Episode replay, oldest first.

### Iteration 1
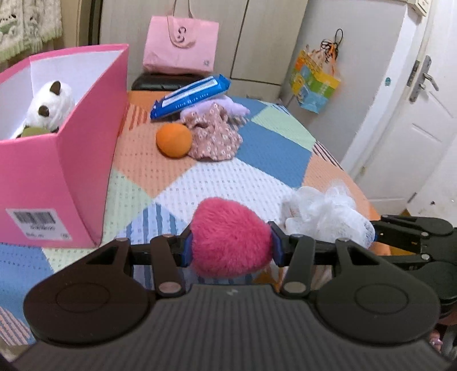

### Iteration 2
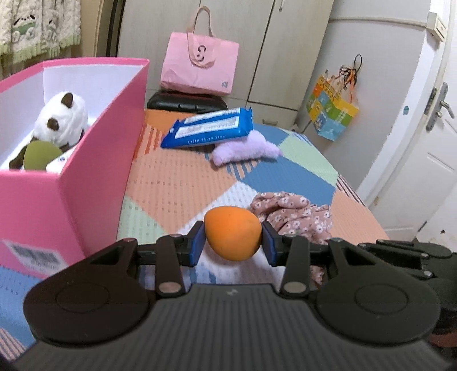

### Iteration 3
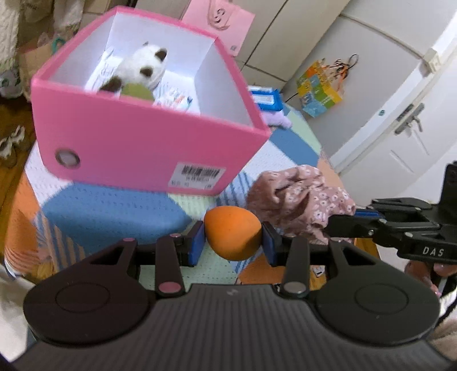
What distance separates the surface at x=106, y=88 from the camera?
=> Somewhere near 25.3 centimeters.
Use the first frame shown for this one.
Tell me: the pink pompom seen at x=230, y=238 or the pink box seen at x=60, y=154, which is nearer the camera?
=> The pink box is nearer.
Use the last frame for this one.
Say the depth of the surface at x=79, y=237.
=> The surface at x=79, y=237 sits about 15.1 centimeters away.
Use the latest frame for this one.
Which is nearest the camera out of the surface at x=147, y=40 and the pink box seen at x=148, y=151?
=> The pink box seen at x=148, y=151 is closest.
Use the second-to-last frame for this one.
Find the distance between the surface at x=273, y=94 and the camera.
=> The depth is 113.0 centimeters.
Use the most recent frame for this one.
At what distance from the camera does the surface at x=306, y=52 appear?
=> It's 114.0 centimeters away.
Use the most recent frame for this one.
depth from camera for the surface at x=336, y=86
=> The camera is 93.2 centimeters from the surface at x=336, y=86.
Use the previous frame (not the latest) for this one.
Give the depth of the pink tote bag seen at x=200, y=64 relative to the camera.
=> Close to 82.9 centimeters.
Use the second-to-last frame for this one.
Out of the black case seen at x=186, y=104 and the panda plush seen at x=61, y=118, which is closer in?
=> The panda plush is closest.
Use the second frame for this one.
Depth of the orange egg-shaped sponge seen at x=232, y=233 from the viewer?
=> About 13.8 centimeters from the camera.
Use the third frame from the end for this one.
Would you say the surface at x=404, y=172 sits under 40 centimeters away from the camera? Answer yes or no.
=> No.
